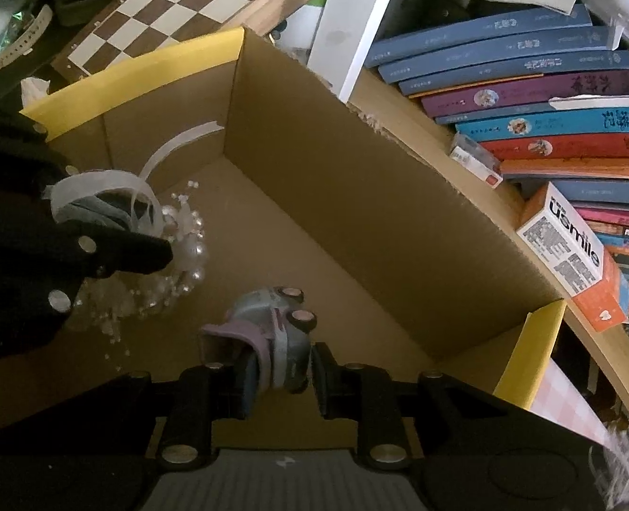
Prompt: What's the as-the-crow-flies distance from pixel (129, 39) to the small pale-blue toy car at (271, 330) in cm? Leave out the unit.
Response: 26.5

Prompt: What's the as-the-crow-flies distance from pixel (5, 94) to pixel (57, 32) in cm? Leave out the unit.
Response: 8.8

Prompt: What's the as-the-crow-flies distance from pixel (302, 247) to pixel (325, 47) in cm? Leave out the unit.
Response: 16.1

Prompt: What's the as-the-crow-flies distance from pixel (293, 106) to pixel (517, 384) in cm? Leave out the unit.
Response: 18.3

Prompt: Estimate the camera's range to the small pale-blue toy car at (271, 330). Answer in cm. Leave out the unit.
Response: 13.6

Prompt: Range to pixel (517, 384) in cm? Leave out the unit.
Response: 12.2

Prompt: Pixel (57, 32) — depth in cm? Leave out the unit.
Response: 24.2

Prompt: What's the distance to pixel (5, 94) from the camera position in cm? Leave out the unit.
Response: 21.5

